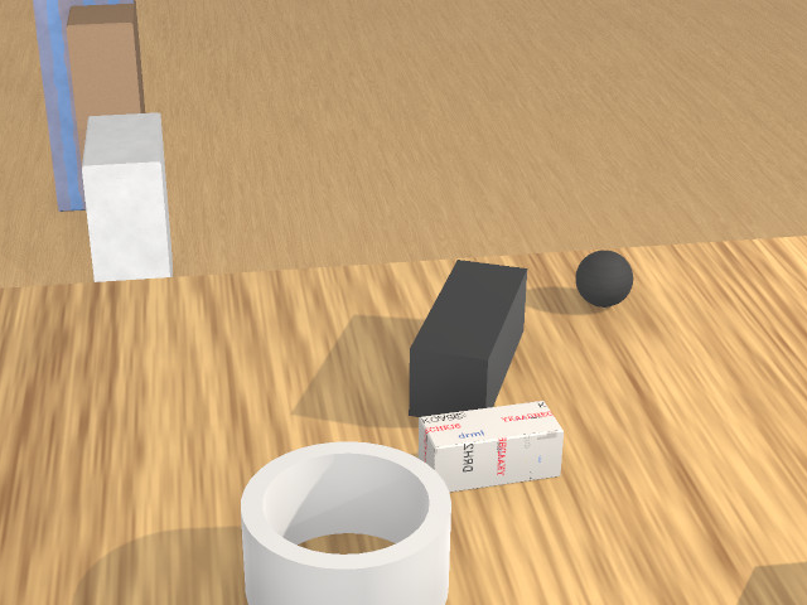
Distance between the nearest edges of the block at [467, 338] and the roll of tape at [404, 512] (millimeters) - 100 mm
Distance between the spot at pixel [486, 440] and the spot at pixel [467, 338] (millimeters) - 81 mm
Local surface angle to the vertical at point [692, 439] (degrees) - 90°
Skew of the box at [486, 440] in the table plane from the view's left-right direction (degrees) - 15°
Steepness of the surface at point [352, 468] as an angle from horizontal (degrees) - 90°
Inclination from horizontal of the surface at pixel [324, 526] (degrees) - 90°
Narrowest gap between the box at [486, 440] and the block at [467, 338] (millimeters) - 24 mm
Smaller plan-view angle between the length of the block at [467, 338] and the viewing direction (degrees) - 15°
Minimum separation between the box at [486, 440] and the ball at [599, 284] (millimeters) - 154 mm
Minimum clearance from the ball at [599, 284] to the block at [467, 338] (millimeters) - 47 mm
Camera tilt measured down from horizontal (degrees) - 28°
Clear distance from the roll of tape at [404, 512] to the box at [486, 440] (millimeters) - 34 mm
